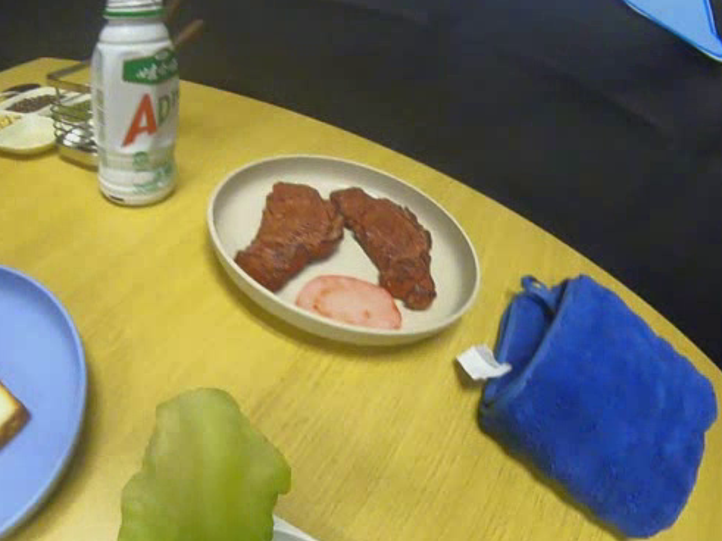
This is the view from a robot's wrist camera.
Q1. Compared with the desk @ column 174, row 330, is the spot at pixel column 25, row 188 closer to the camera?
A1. No

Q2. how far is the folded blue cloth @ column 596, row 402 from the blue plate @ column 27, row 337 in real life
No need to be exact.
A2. 14 in

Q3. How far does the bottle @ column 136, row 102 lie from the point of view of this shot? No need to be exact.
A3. 11 in

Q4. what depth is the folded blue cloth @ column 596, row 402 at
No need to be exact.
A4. 10 in

